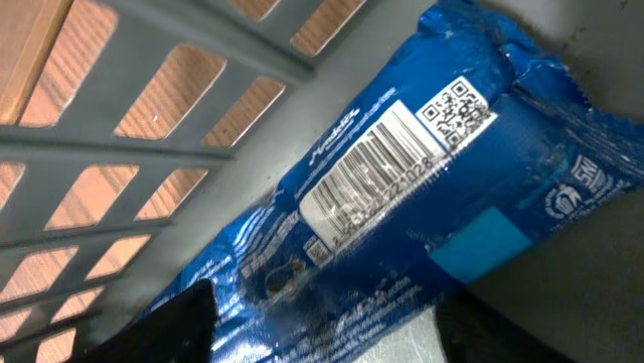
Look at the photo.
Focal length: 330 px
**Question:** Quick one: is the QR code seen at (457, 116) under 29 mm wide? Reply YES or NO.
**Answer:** YES

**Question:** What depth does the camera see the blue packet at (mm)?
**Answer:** 66 mm

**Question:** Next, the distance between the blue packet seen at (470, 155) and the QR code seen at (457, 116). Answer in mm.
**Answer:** 8 mm

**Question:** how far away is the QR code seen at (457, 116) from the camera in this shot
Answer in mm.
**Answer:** 67 mm

